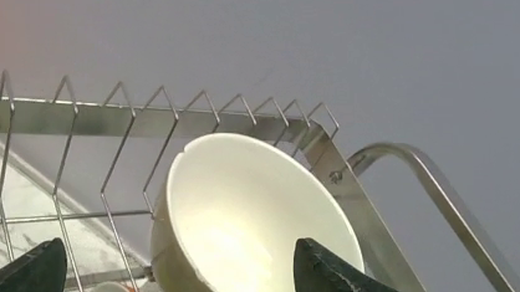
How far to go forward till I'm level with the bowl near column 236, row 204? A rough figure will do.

0.09 meters

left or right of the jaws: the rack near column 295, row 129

Right

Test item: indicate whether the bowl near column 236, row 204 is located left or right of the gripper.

Right

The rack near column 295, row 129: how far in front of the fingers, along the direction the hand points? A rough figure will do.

0.21 meters

